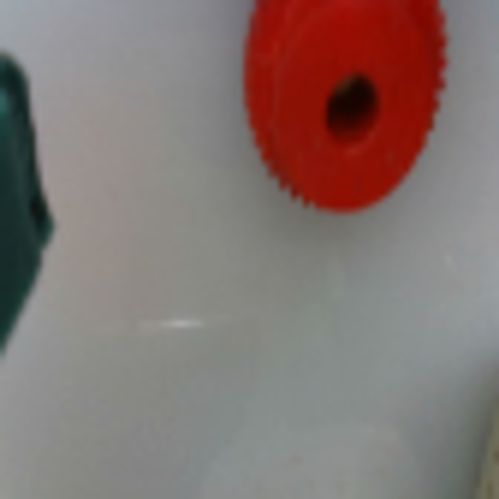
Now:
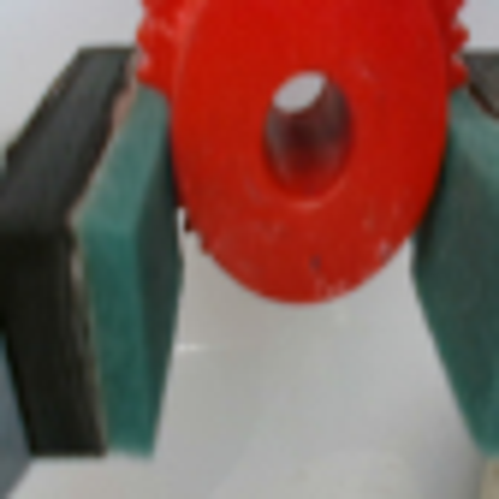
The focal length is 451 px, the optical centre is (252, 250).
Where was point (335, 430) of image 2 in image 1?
[258, 457]
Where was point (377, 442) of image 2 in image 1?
[303, 475]
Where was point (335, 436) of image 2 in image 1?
[258, 463]
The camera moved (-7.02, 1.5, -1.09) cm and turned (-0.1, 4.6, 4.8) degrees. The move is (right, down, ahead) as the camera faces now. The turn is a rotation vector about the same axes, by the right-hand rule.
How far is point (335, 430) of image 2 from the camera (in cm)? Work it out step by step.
In image 1: (258, 457)
Lens distortion: too large to triangulate
Estimated depth ≈ 32.0 cm
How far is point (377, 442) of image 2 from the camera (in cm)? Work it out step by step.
In image 1: (303, 475)
Lens distortion: too large to triangulate
Estimated depth ≈ 32.6 cm
